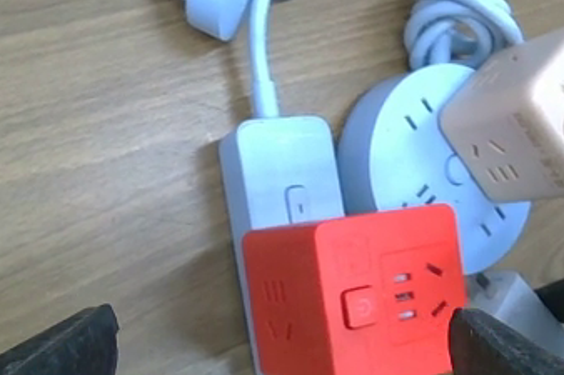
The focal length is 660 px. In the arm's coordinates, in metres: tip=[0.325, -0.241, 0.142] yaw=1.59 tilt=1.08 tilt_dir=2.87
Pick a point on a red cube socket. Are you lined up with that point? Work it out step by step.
Red cube socket: pixel (354, 297)
Spot straight below the gripper: (143, 324)
Offset right in the picture ≈ 0.045 m
Offset up in the picture ≈ 0.007 m
Picture right, in the arm's axes = (cos(yaw), sin(yaw)) = (cos(1.59), sin(1.59)) = (-0.019, 1.000)
Picture up, in the arm's axes = (-sin(yaw), cos(yaw)) = (-1.000, -0.019)
Move = offset right × picture right + offset up × picture up = 0.045 × (-0.019, 1.000) + 0.007 × (-1.000, -0.019) = (-0.008, 0.045) m
New position = tip + move = (0.325, -0.241) + (-0.008, 0.045) = (0.317, -0.196) m
Distance to move = √((-0.008)² + 0.045²) = 0.046 m
Lined up (within 0.02 m)? 0.046 ≥ 0.02, so no
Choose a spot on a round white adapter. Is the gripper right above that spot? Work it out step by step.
Round white adapter: pixel (397, 164)
Spot straight below the gripper: (143, 324)
Offset right in the picture ≈ 0.103 m
Offset up in the picture ≈ 0.069 m
Picture right, in the arm's axes = (cos(yaw), sin(yaw)) = (cos(1.59), sin(1.59)) = (-0.019, 1.000)
Picture up, in the arm's axes = (-sin(yaw), cos(yaw)) = (-1.000, -0.019)
Move = offset right × picture right + offset up × picture up = 0.103 × (-0.019, 1.000) + 0.069 × (-1.000, -0.019) = (-0.071, 0.102) m
New position = tip + move = (0.325, -0.241) + (-0.071, 0.102) = (0.254, -0.139) m
Distance to move = √((-0.071)² + 0.102²) = 0.124 m
Lined up (within 0.02 m)? 0.124 ≥ 0.02, so no
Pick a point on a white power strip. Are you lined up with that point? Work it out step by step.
White power strip: pixel (279, 165)
Spot straight below the gripper: (143, 324)
Offset right in the picture ≈ 0.047 m
Offset up in the picture ≈ 0.063 m
Picture right, in the arm's axes = (cos(yaw), sin(yaw)) = (cos(1.59), sin(1.59)) = (-0.019, 1.000)
Picture up, in the arm's axes = (-sin(yaw), cos(yaw)) = (-1.000, -0.019)
Move = offset right × picture right + offset up × picture up = 0.047 × (-0.019, 1.000) + 0.063 × (-1.000, -0.019) = (-0.064, 0.046) m
New position = tip + move = (0.325, -0.241) + (-0.064, 0.046) = (0.261, -0.195) m
Distance to move = √((-0.064)² + 0.046²) = 0.079 m
Lined up (within 0.02 m)? 0.079 ≥ 0.02, so no
